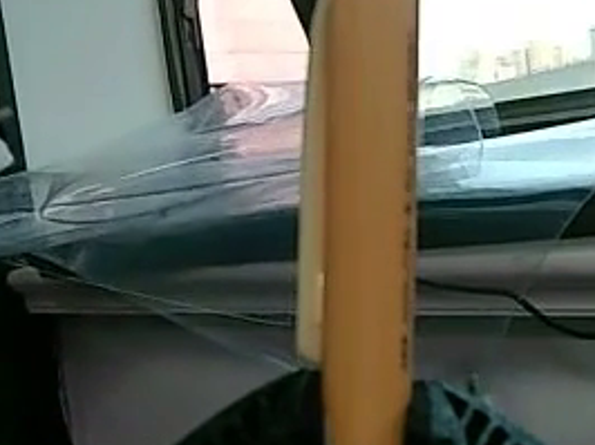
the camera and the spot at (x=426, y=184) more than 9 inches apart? yes
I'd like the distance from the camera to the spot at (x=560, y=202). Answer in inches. 17.2 inches
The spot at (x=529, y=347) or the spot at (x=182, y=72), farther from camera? the spot at (x=182, y=72)
